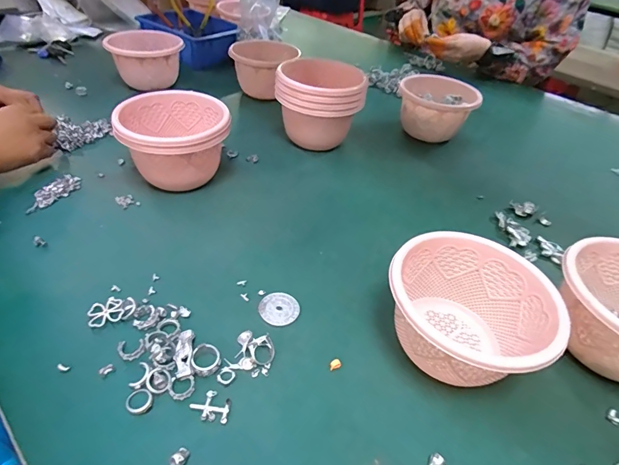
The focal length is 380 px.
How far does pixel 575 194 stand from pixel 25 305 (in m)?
0.790

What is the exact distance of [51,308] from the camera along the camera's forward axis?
37.7cm

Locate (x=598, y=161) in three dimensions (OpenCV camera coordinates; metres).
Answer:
(0.552, -0.135, 0.736)

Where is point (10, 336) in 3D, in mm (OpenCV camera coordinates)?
(-281, 97, 354)

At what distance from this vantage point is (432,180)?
633 mm

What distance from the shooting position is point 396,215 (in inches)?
21.87

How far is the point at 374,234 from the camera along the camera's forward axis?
20.54 inches

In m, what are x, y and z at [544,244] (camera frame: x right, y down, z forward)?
(0.322, 0.017, 0.527)

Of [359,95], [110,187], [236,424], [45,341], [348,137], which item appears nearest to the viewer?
[236,424]

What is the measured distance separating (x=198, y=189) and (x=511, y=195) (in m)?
0.493

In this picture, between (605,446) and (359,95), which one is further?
(359,95)

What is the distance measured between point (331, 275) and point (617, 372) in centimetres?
29.0

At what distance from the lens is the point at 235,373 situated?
0.350 metres

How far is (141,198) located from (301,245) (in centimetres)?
23.9

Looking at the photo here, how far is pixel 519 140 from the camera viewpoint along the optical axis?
2.563ft

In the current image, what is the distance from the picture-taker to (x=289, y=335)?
0.388 metres

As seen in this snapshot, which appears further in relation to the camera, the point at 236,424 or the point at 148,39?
the point at 148,39

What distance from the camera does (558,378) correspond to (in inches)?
14.66

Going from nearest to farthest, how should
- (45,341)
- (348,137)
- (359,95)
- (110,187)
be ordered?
(45,341) < (110,187) < (359,95) < (348,137)

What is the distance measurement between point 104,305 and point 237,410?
18.1 centimetres

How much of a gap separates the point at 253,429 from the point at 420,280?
227mm

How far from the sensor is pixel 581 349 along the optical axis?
373mm

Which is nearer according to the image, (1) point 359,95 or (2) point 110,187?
(2) point 110,187
